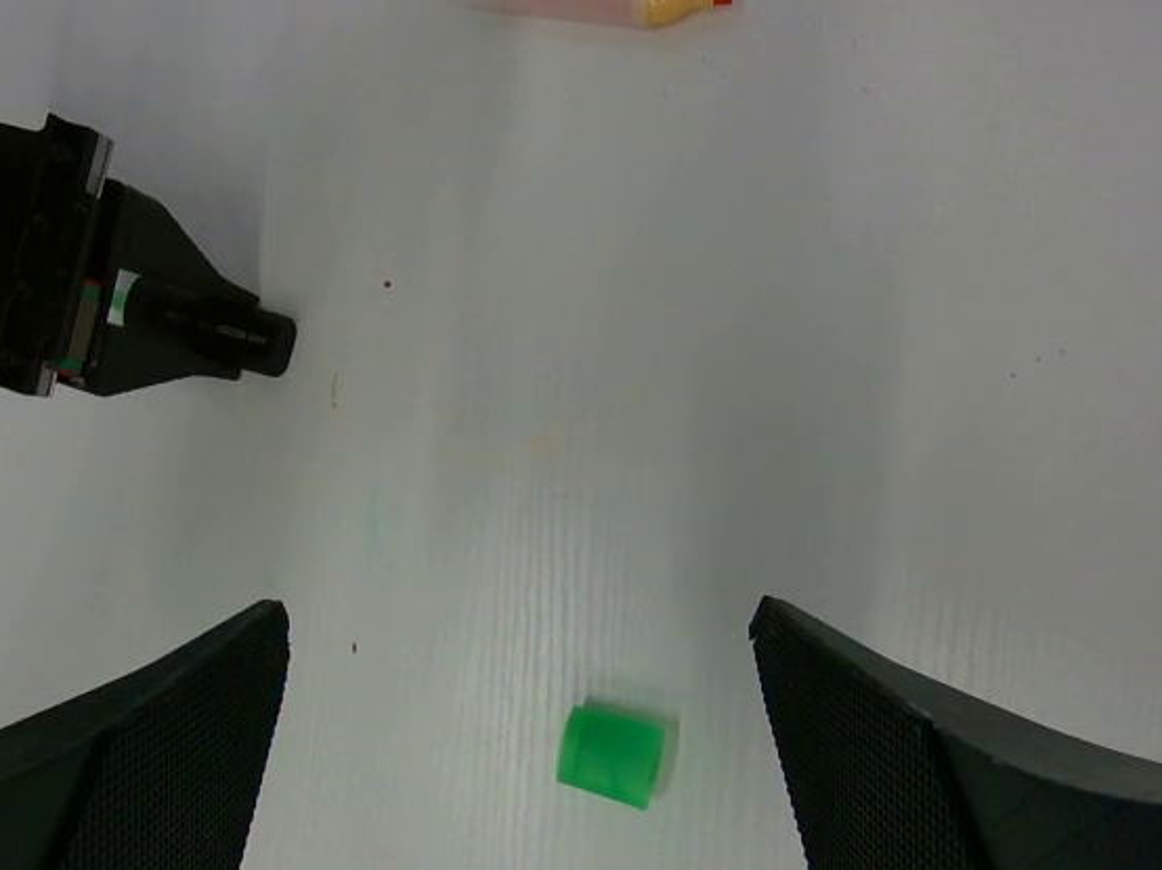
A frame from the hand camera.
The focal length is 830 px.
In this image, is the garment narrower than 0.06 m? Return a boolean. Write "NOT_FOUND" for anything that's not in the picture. NOT_FOUND
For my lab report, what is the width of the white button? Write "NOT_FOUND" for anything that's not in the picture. NOT_FOUND
